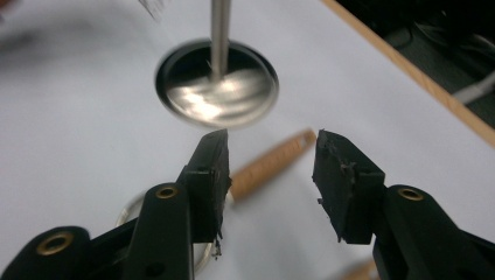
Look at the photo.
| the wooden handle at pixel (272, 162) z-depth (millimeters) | 232 |
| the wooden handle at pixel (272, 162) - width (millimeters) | 21 |
